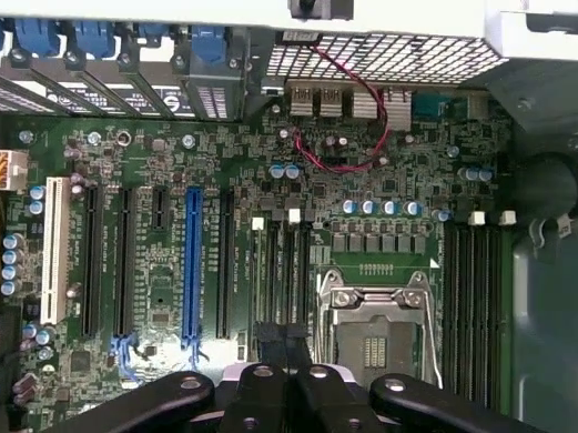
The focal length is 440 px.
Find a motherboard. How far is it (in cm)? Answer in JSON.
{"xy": [163, 235], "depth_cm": 27.4}
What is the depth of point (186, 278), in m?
0.266
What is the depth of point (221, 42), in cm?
15.7
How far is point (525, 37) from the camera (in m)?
0.149
